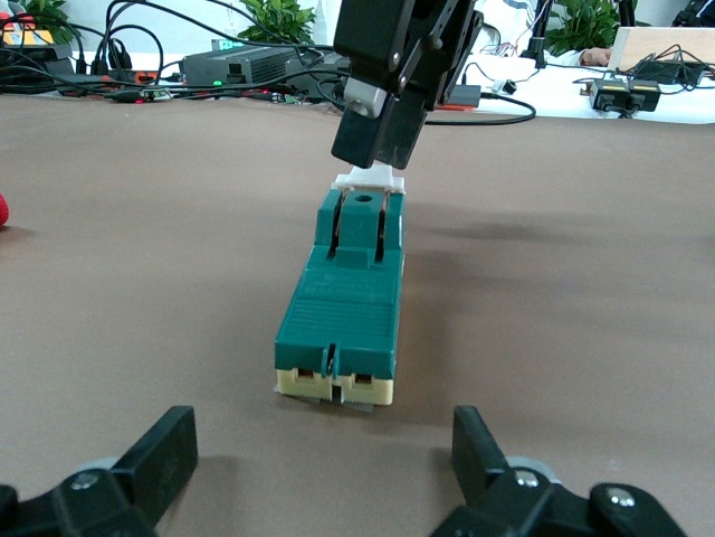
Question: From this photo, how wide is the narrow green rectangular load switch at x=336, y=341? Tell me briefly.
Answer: Maybe 1.7 inches.

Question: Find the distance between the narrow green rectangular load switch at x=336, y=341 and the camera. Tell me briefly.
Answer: It's roughly 6.1 inches from the lens.

